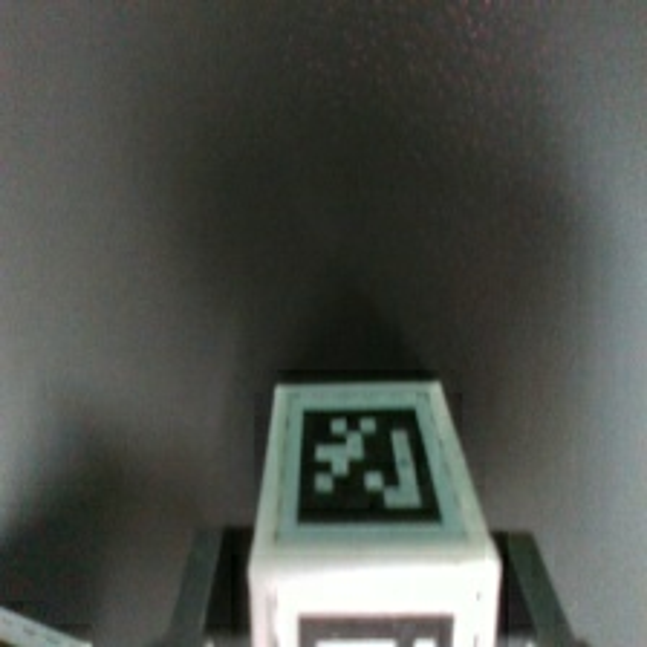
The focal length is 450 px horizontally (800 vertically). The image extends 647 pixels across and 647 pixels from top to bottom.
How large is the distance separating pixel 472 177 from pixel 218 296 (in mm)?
45

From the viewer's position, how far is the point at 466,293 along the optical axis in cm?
8.1

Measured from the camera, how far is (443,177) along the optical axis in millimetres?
77

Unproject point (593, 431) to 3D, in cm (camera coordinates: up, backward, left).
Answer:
(-1.2, -8.6, -5.0)

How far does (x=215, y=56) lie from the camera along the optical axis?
0.073m

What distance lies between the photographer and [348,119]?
75 mm

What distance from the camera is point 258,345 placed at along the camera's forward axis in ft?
0.270

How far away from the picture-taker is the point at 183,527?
0.090 m

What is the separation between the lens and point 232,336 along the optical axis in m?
0.082

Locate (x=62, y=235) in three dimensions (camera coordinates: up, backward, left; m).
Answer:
(0.008, -0.079, 0.046)

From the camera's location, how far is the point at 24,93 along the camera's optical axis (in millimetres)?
74

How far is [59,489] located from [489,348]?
83 millimetres

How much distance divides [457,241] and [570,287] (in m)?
0.021

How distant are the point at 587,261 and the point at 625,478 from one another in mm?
27

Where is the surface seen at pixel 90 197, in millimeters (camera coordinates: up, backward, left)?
(11, -77, 40)

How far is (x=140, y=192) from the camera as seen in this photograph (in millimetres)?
77

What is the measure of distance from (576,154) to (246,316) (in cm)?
5.8

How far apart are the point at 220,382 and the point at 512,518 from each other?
5.8 centimetres
